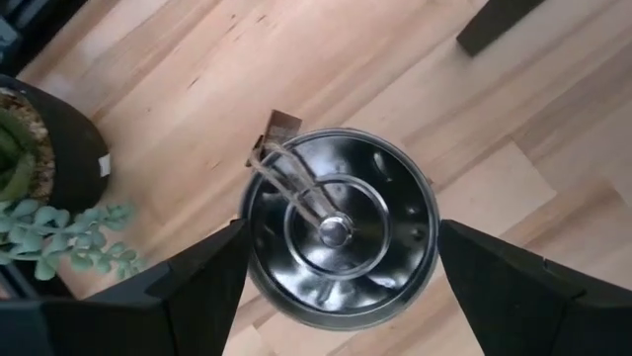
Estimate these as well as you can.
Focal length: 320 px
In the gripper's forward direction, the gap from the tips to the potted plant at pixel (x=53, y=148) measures 2.7 inches.
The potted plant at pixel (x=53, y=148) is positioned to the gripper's left.
